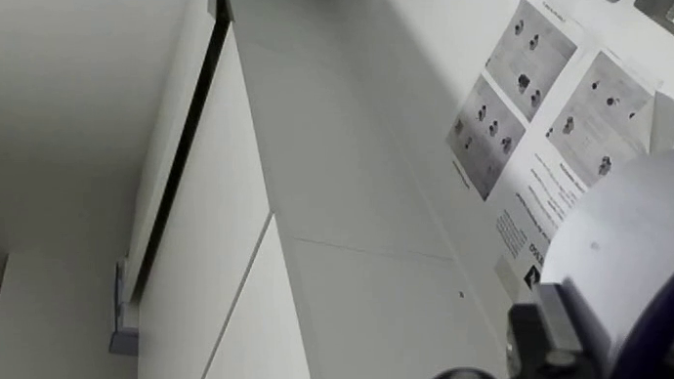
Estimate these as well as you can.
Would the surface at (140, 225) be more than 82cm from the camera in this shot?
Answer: yes
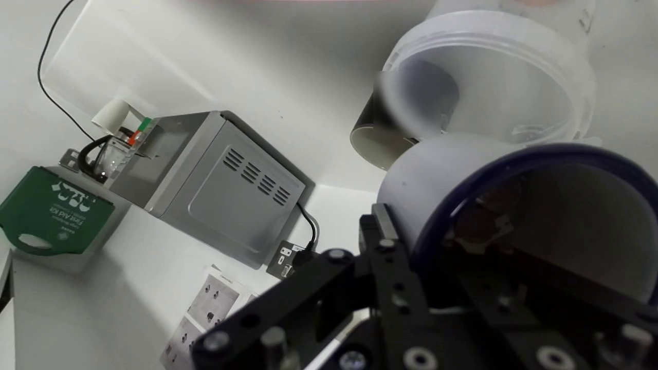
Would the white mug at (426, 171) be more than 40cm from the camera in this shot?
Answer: no
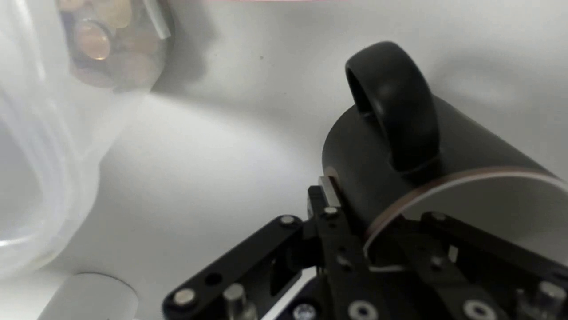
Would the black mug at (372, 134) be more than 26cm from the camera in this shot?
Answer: no
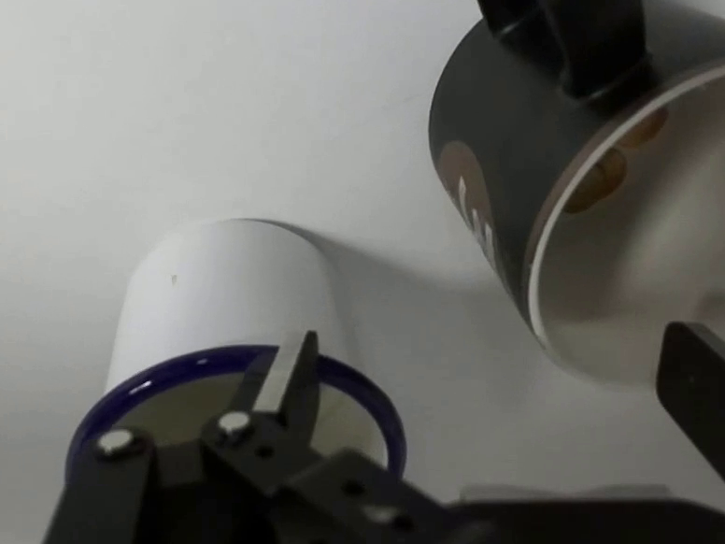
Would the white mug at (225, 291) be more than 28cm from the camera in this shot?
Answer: no
